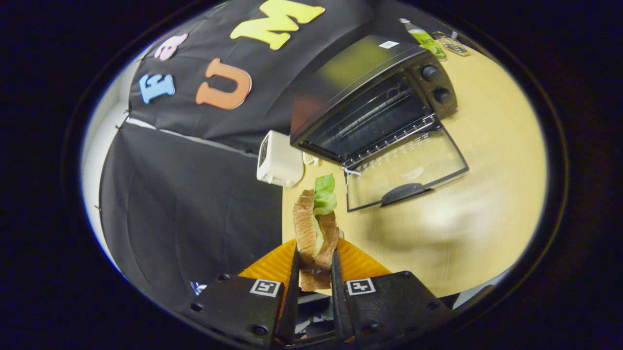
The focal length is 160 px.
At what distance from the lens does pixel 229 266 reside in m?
0.72

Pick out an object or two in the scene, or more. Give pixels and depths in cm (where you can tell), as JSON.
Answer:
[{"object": "orange ridged plate", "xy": [360, 263], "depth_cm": 9.3}, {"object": "table", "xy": [486, 160]}]

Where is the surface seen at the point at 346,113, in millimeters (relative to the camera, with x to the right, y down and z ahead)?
(52, -131, 240)

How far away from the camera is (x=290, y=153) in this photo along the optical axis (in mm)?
565

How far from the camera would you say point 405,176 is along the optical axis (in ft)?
0.95

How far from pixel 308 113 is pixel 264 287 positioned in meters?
0.31

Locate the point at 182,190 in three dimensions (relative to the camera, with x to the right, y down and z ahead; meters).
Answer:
(-0.757, 0.059, 0.675)

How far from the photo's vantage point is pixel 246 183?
0.91 m

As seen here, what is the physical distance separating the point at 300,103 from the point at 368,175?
10.04 inches

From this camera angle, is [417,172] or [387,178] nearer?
[417,172]

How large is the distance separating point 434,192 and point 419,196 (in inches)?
1.32

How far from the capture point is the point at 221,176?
0.83 metres

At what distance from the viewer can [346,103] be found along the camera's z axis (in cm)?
21.5

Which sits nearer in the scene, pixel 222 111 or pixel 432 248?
pixel 432 248

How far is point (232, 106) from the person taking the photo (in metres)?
0.66

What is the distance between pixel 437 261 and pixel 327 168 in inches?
16.65

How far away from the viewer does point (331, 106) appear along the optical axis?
23.0cm

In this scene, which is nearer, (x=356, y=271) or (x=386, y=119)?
(x=356, y=271)
